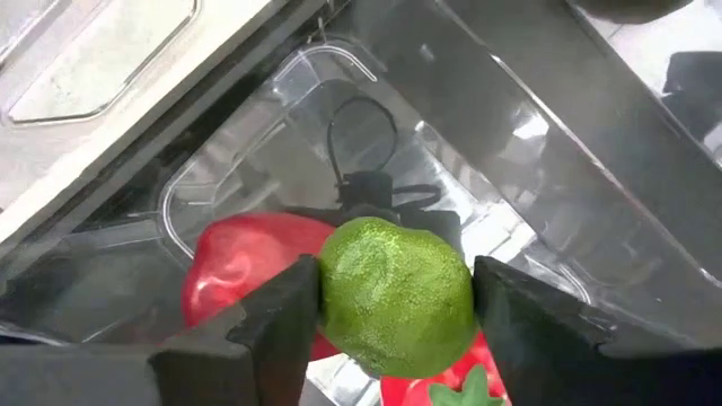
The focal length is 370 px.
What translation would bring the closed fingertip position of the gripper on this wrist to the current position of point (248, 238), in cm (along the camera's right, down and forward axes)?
(-5.6, -0.6, 3.6)

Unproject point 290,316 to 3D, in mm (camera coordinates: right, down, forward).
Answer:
(-15, 23, 77)

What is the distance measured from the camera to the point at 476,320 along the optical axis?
10.3cm

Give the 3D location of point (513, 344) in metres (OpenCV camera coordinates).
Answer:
(0.034, 0.031, 0.082)

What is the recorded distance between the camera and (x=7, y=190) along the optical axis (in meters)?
0.181

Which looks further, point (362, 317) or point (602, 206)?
point (602, 206)

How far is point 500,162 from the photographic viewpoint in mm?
203

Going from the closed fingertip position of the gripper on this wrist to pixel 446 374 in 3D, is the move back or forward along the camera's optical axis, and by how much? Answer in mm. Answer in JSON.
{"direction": "forward", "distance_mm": 32}

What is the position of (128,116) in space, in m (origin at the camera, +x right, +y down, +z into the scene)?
(-0.117, -0.045, 0.180)

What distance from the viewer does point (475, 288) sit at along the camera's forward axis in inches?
4.10

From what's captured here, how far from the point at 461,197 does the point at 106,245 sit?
20.3 centimetres

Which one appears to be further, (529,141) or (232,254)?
(529,141)

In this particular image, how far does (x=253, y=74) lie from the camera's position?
192 millimetres

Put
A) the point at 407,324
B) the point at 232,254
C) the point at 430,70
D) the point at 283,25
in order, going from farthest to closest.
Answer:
1. the point at 430,70
2. the point at 283,25
3. the point at 232,254
4. the point at 407,324

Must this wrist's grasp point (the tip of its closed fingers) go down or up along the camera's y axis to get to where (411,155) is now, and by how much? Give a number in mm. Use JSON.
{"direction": "up", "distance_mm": 48}

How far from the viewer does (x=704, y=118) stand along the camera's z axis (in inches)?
7.96

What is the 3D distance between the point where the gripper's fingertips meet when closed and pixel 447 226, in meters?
0.102

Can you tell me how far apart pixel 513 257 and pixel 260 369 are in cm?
17.5

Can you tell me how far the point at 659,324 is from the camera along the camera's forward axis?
0.679 feet

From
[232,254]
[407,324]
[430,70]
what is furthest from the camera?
[430,70]

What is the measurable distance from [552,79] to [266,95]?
0.521 feet

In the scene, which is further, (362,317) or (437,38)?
(437,38)

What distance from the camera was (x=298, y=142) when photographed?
7.97 inches

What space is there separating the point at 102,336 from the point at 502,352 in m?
0.226

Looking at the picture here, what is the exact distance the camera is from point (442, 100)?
202mm

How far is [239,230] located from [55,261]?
136 mm

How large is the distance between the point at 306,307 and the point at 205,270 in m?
0.069
